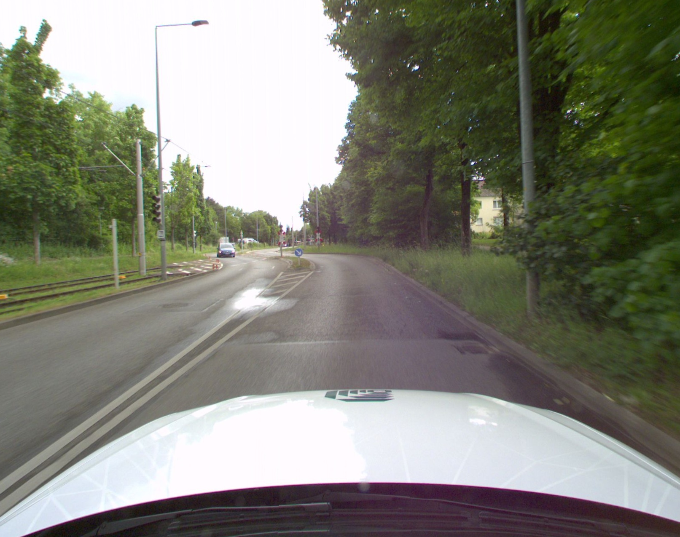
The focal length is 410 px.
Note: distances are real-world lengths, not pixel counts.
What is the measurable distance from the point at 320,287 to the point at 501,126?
22.0 feet

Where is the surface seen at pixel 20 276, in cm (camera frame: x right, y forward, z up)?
(-1492, 1975, -34)

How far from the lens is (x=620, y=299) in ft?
14.0

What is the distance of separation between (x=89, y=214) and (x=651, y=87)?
37064mm

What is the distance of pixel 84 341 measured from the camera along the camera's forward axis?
6525 millimetres

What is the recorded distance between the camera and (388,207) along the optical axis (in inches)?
973

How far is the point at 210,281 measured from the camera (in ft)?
51.0

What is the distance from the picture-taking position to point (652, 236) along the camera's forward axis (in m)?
4.29

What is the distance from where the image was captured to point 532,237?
5.80 meters

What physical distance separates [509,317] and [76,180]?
23.7 meters

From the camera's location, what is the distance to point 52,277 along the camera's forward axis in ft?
69.7

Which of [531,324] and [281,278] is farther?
[281,278]

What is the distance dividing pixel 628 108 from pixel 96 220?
3702 centimetres

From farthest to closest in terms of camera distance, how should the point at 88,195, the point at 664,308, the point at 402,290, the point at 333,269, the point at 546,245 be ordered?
the point at 88,195 → the point at 333,269 → the point at 402,290 → the point at 546,245 → the point at 664,308

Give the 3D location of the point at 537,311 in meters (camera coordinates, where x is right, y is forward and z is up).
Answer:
(3.06, 6.31, -0.65)

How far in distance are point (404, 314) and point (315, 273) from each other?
9882 millimetres

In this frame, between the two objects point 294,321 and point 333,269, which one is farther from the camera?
point 333,269

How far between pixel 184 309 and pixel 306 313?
3027 mm

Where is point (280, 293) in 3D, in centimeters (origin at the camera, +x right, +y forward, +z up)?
(-163, 1136, -66)

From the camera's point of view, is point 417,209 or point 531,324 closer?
point 531,324

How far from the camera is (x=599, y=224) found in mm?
4983

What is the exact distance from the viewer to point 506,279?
914cm

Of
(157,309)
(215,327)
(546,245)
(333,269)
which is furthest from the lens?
(333,269)
